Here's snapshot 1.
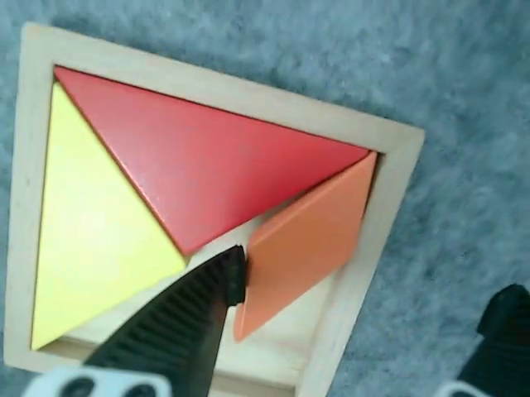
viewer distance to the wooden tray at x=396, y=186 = 0.123 meters
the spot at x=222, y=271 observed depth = 0.111 meters
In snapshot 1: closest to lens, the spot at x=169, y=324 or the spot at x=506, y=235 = The spot at x=169, y=324
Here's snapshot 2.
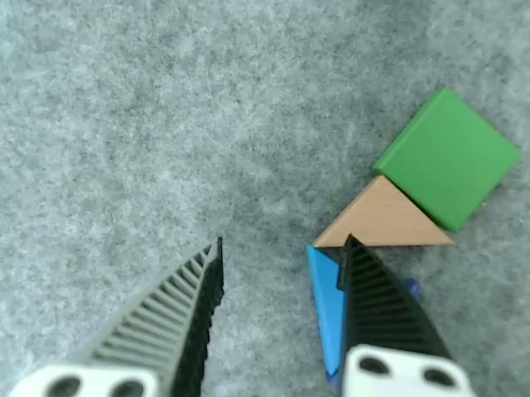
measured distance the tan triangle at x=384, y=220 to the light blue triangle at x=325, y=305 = 0.036 meters
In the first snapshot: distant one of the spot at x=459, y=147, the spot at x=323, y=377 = The spot at x=323, y=377
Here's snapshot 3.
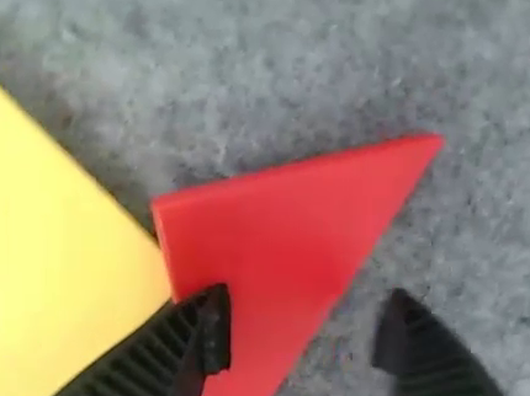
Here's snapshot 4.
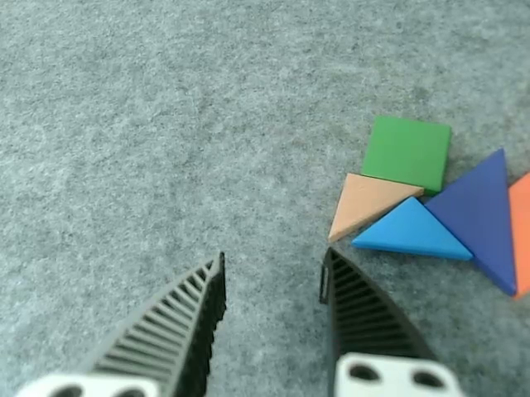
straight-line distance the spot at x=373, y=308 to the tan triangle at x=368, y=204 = 0.069 meters
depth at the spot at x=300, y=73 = 0.207 meters
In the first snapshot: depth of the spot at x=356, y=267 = 0.135 meters
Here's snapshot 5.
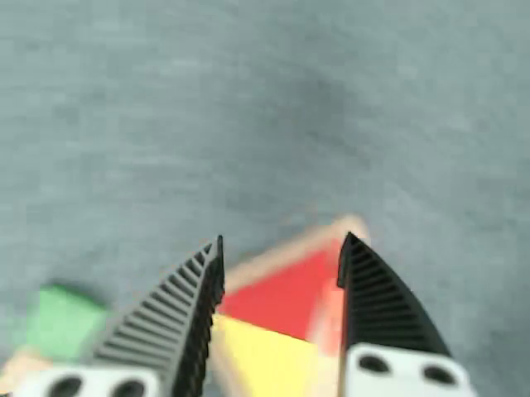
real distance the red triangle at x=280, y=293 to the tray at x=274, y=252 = 0.024 meters
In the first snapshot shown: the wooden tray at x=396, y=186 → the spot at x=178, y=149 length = 0.072 meters
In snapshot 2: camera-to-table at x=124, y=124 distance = 0.136 meters
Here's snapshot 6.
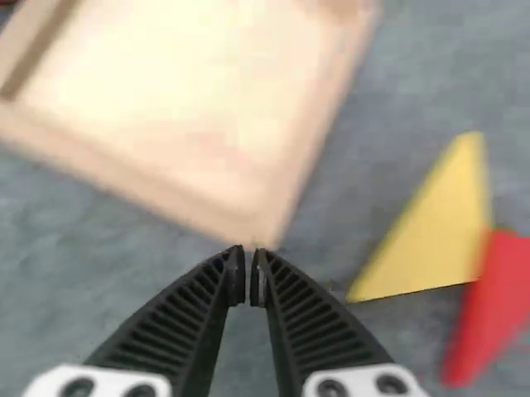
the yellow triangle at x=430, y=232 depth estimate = 0.168 meters
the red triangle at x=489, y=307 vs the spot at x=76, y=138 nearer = The spot at x=76, y=138
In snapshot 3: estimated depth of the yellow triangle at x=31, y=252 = 0.123 meters
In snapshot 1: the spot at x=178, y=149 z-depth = 0.119 meters
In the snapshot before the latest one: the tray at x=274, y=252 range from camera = 0.215 meters
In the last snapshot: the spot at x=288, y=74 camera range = 0.162 meters
